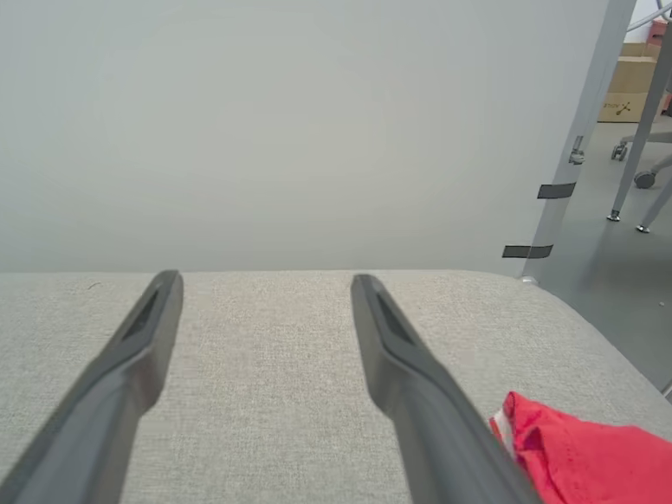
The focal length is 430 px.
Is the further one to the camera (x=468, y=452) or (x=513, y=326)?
(x=513, y=326)

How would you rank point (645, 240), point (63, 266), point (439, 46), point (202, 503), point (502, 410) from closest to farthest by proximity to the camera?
point (202, 503), point (502, 410), point (439, 46), point (63, 266), point (645, 240)

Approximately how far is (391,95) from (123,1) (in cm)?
33.8

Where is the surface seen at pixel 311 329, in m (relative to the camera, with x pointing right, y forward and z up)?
(-0.021, 0.356, -0.064)

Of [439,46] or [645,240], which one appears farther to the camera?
[645,240]

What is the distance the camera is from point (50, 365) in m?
0.282

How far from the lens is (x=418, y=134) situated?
1.855 feet

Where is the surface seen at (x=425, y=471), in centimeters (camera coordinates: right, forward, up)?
(1.4, 7.0, -3.4)

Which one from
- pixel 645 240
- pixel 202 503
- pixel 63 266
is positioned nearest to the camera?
pixel 202 503

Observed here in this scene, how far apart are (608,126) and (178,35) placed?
2.665 m

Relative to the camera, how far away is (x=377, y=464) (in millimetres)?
257

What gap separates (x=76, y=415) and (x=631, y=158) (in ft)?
5.732

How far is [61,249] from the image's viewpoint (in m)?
0.620

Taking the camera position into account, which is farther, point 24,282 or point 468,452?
point 24,282

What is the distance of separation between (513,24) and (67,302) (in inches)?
21.78

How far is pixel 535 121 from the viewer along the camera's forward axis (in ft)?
1.865

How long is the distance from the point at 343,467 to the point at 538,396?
0.508 ft

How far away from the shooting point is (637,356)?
1.035 metres

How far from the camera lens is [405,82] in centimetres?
53.0

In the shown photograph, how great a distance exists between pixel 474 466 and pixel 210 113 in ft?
1.769

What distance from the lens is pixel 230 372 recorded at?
300 millimetres

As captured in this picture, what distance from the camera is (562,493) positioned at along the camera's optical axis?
8.76 inches

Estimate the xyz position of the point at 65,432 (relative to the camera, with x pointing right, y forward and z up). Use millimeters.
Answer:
(-41, 59, -28)
